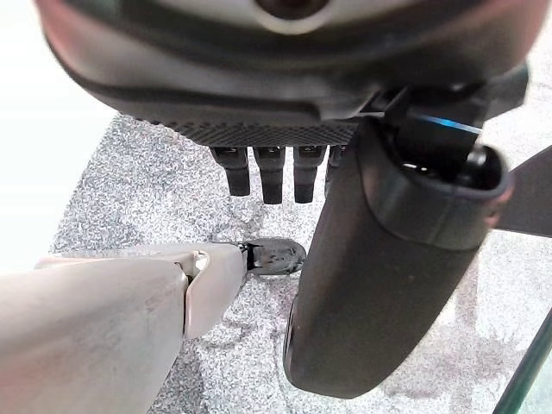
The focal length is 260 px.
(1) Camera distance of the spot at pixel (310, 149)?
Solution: 12.7 cm.
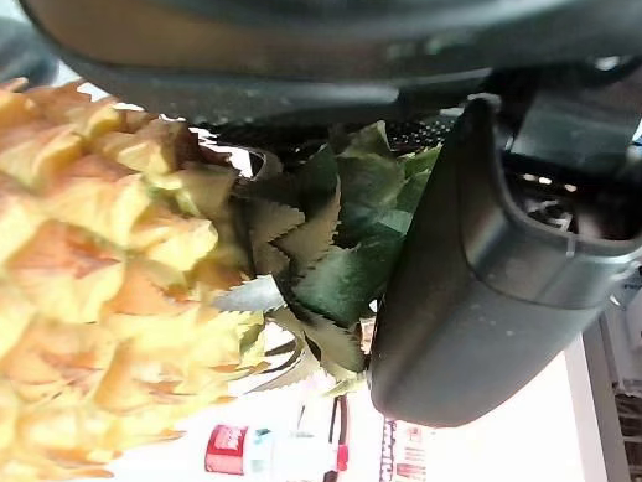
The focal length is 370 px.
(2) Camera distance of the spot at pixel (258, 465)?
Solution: 47.4 cm.
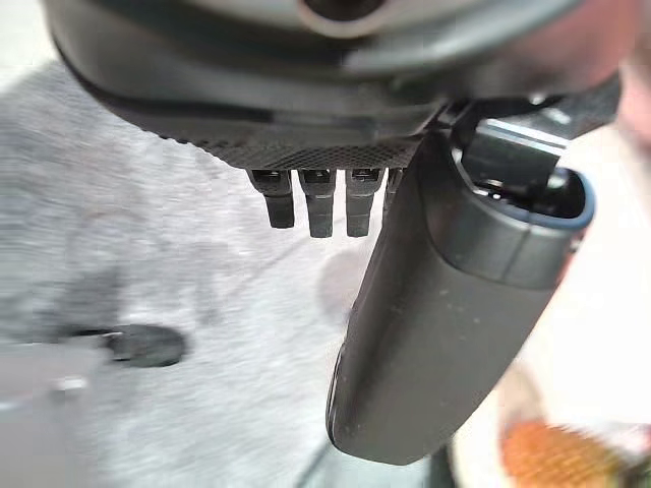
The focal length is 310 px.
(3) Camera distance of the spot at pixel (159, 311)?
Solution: 53.1 cm.
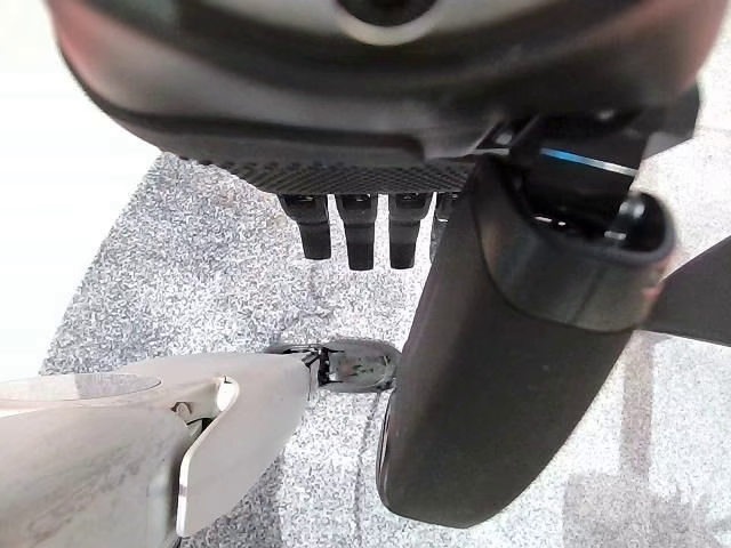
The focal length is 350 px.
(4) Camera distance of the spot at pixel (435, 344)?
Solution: 6.5 cm.
